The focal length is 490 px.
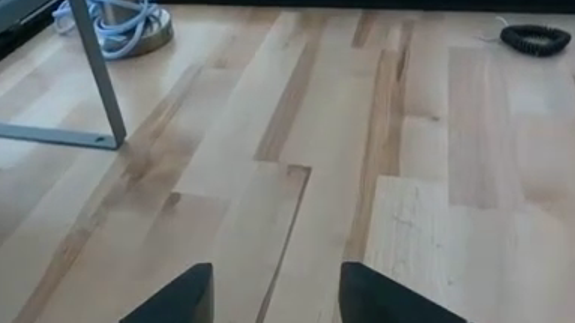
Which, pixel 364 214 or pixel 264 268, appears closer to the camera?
pixel 264 268

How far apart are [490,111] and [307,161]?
147 millimetres

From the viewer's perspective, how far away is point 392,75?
43.2 cm

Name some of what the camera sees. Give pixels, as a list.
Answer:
- coiled cord (119, 11)

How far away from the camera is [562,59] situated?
17.42 inches

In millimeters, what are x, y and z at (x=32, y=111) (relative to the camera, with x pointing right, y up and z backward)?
(-226, 44, -412)

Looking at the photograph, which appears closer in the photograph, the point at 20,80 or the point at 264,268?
the point at 264,268

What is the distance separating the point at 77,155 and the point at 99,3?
0.202 metres

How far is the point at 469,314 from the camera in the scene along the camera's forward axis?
0.793ft

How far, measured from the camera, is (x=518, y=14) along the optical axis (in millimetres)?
519

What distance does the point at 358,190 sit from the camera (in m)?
0.317

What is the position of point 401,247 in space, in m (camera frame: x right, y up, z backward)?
(0.063, -0.048, -0.278)

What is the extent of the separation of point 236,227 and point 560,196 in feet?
0.642

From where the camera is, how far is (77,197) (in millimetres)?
319

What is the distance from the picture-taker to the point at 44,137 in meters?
0.375

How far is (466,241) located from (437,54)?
22.8 cm

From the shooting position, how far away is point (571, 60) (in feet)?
1.442

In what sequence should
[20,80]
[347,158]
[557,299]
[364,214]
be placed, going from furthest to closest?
1. [20,80]
2. [347,158]
3. [364,214]
4. [557,299]
